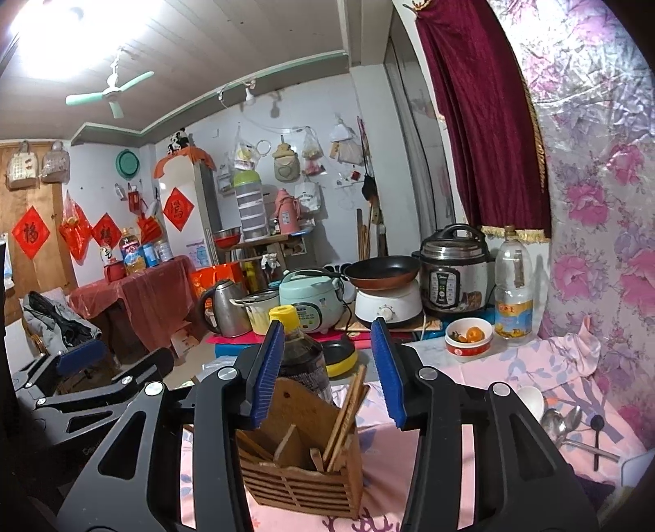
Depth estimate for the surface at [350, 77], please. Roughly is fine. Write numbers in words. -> one hundred ninety-six centimetres
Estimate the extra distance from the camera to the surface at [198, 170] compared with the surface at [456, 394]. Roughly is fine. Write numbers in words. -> two hundred five centimetres
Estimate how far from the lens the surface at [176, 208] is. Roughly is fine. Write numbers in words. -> two hundred fourteen centimetres
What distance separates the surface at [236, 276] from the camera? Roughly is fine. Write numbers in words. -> one hundred ninety-one centimetres
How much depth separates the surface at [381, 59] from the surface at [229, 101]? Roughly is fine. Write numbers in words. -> thirty-six centimetres
